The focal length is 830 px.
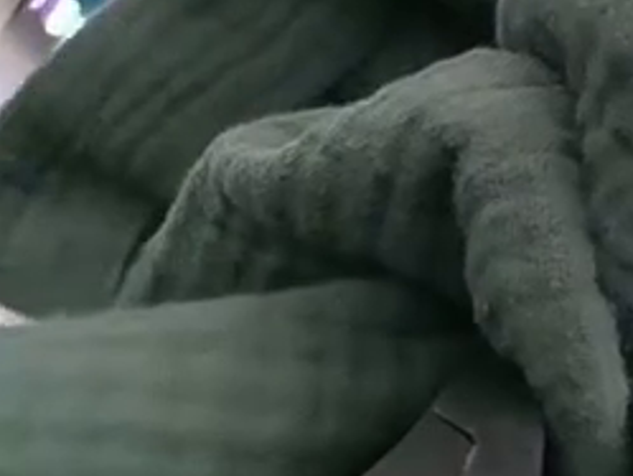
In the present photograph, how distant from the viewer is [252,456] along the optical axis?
0.101 m

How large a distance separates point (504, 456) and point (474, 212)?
3.9cm

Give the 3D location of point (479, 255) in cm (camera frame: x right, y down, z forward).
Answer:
(1.9, 0.2, 9.6)

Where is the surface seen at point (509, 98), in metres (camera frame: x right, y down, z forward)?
(0.025, -0.018, 0.105)

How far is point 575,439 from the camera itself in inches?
2.99

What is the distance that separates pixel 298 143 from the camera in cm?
12.0

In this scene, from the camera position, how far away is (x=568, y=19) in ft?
0.335

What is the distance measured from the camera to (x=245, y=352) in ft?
0.353

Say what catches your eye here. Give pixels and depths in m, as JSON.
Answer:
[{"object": "green garment", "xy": [573, 352], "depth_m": 0.084}]

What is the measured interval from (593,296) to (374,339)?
0.032m

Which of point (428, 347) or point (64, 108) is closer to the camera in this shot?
point (428, 347)

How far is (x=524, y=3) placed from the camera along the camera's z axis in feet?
0.361

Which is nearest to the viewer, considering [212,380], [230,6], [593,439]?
[593,439]

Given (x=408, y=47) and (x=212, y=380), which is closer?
(x=212, y=380)

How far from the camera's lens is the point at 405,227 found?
10.9cm

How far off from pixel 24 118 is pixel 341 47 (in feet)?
0.192

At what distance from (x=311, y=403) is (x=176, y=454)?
0.017 metres

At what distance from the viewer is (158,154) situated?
160mm
